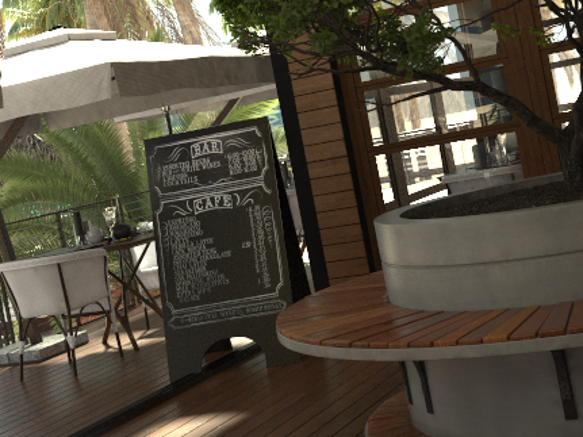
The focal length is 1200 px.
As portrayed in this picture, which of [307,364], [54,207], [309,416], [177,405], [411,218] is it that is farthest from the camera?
[54,207]

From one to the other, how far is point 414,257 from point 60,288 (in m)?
3.75

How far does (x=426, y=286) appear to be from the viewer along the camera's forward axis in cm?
447

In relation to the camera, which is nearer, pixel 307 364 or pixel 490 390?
pixel 490 390

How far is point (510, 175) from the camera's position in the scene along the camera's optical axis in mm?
7881

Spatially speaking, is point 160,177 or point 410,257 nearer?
point 410,257

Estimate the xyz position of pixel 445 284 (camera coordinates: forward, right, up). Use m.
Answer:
(4.38, 0.56, -0.24)

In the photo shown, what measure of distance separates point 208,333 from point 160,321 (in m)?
2.71

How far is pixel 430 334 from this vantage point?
3.99 metres

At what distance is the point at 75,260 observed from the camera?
25.4 ft

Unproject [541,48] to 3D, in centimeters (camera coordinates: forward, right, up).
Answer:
(766, 160, 109)

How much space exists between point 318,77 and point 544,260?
14.0 feet

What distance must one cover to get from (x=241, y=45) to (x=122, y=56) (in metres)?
2.54

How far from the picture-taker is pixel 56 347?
344 inches

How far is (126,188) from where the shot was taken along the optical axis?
15.1 metres

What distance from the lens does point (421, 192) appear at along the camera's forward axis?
816cm

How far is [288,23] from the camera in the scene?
3974 mm

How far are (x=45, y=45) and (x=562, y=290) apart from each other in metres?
5.04

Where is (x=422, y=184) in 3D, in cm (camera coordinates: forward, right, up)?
(815, 89, 23)

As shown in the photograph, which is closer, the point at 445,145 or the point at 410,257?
the point at 410,257

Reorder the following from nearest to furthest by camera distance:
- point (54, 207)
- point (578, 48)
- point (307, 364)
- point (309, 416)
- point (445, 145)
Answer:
1. point (578, 48)
2. point (309, 416)
3. point (307, 364)
4. point (445, 145)
5. point (54, 207)

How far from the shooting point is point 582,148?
452cm

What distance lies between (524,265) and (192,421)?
221 cm
